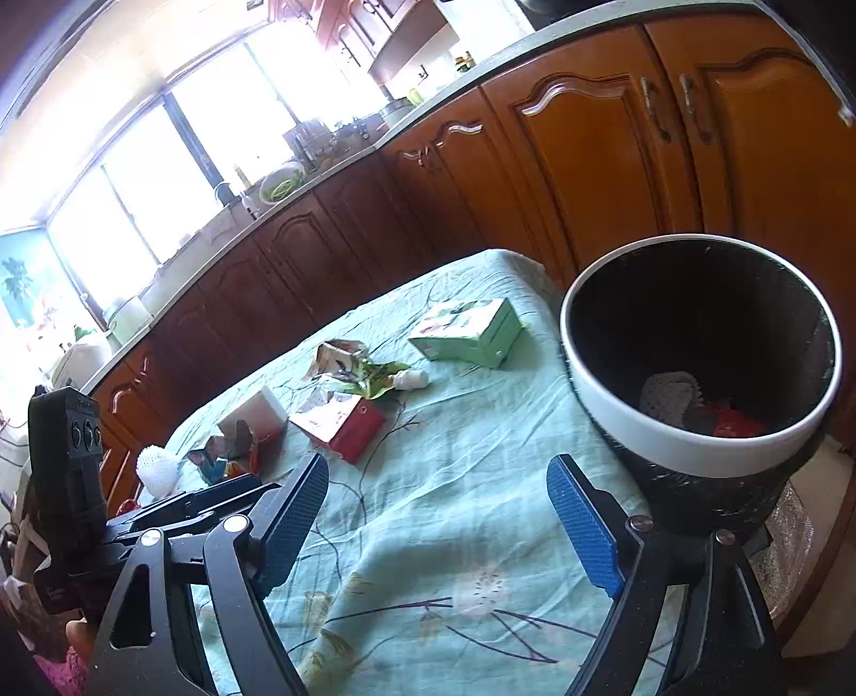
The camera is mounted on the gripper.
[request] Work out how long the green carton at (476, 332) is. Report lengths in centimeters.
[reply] Around 9.2cm.
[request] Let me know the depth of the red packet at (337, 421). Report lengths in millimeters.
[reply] Around 247mm.
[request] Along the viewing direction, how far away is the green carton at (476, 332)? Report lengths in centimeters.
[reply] Around 23.2cm.
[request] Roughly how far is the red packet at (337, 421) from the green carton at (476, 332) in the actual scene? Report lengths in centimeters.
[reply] Around 12.6cm.
